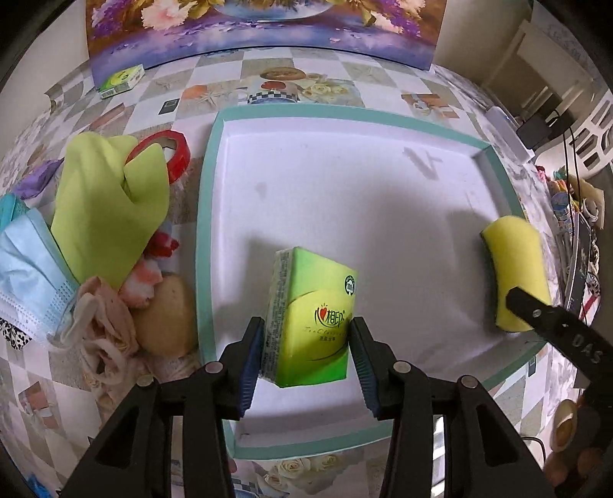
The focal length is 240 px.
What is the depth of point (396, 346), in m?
0.14
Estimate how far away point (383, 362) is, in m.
0.08
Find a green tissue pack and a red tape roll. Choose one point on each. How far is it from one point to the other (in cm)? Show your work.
Green tissue pack: at (309, 313), depth ≈ 10.5 cm
Red tape roll: at (169, 139), depth ≈ 15.2 cm
Offset in the image plane ≈ 17.1 cm
Depth offset = 15.2 - 10.5 = 4.7 cm
Total distance = sqrt(offset in the image plane^2 + depth offset^2) = sqrt(17.1^2 + 4.7^2) = 17.7 cm
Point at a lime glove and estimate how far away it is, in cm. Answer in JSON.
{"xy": [111, 204], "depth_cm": 10.1}
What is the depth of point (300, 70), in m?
0.22
